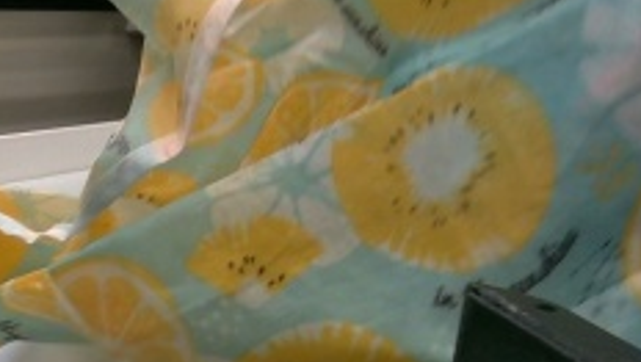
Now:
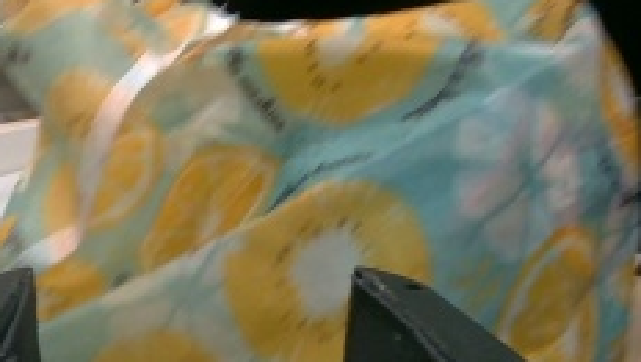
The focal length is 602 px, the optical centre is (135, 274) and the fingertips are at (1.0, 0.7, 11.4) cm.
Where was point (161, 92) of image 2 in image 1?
[262, 26]
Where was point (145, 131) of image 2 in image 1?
[246, 63]
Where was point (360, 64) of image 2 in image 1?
out of view
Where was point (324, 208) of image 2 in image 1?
[438, 95]
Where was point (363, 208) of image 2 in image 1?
[479, 95]
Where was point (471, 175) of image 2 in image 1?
[600, 58]
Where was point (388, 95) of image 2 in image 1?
[503, 0]
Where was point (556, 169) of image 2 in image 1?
out of view
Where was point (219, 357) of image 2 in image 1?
[326, 241]
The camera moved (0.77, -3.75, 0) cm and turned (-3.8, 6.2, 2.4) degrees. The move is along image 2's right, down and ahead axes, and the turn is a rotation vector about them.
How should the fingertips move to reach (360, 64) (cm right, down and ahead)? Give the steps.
Same point in image 1: out of view, so can't triangulate
Estimated depth: about 15.0 cm
Right of the camera = (x - centre x) * depth / focal length = (360 - 135) * 15.0 / 602 = 5.6 cm
Down from the camera = (y - centre y) * depth / focal length = (64 - 274) * 15.0 / 602 = -5.2 cm
From the fingertips = (right, down, depth) - fingertips = (5.6, -5.2, 15.0) - (1.0, 0.7, 11.4) = (4.6, -5.9, 3.6) cm
Between the fingers? no
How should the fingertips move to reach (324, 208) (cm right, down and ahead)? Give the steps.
Same point in image 1: (438, 95)
Lens distortion: small
With the camera's turn undone = (438, 95) rotated by (3.8, -6.2, -2.4) degrees = (358, 49)
Shift in y = 49 - 208 = -159 px
Pixels from centre = 49 - 274 = -225 px
Depth = (focal length * move down - pixels from centre * move ahead) / shift = (602 * (-3.75) - (-225) * 0) / (-159) = (-2257.5 - 0) / (-159) = -2257.5 / (-159) = 14.2 cm
Right of the camera = (x - centre x) * depth / focal length = (324 - 135) * 14.2 / 602 = 4.5 cm
Down from the camera = (y - centre y) * depth / focal length = (208 - 274) * 14.2 / 602 = -1.6 cm
From the fingertips = (right, down, depth) - fingertips = (4.5, -1.6, 14.2) - (1.0, 0.7, 11.4) = (3.5, -2.3, 2.8) cm
Between the fingers? no
